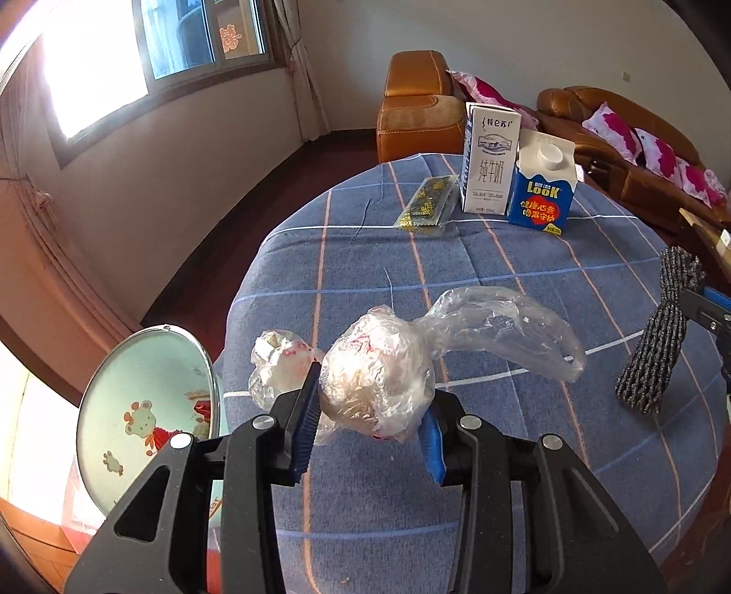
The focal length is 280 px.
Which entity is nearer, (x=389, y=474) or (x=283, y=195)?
(x=389, y=474)

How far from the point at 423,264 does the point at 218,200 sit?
149.4cm

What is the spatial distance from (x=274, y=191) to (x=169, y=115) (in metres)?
0.991

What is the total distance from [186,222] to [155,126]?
1.710 feet

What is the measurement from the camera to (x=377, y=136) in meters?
0.948

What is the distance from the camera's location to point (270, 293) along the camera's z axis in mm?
238

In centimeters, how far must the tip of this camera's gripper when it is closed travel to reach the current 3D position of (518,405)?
11.2

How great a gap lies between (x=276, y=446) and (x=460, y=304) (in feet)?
0.293

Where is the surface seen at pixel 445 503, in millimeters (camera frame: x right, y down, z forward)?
(44, 113, 122)

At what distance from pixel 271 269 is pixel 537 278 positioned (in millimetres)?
253

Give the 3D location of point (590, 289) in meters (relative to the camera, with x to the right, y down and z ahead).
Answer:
(0.222, -0.010, 0.213)

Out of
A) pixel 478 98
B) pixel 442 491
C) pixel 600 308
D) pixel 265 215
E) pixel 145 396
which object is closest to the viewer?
pixel 442 491

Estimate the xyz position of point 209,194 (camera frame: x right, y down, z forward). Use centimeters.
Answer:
(-84.0, -56.5, 126.6)

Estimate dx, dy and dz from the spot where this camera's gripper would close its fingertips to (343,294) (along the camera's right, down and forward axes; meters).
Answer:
(-0.019, -0.039, 0.104)

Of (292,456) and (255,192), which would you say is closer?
(292,456)

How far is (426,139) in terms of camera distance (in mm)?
902

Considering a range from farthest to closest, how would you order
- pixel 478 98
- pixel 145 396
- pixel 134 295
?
pixel 478 98 → pixel 134 295 → pixel 145 396

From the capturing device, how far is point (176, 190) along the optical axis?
1035mm

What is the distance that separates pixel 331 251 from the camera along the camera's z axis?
0.270 metres

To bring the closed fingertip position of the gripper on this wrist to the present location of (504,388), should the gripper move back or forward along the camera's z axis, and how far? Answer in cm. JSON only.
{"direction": "forward", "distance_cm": 3.9}

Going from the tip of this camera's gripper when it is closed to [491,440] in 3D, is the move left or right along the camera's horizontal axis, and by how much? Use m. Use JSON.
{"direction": "right", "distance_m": 0.037}

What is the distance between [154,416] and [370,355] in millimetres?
376

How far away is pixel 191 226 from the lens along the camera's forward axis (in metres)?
1.186

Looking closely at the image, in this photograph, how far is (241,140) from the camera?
1.411 m

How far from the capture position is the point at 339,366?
98 millimetres

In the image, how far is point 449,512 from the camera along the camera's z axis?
0.118 metres

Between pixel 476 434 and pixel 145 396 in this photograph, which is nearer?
pixel 476 434
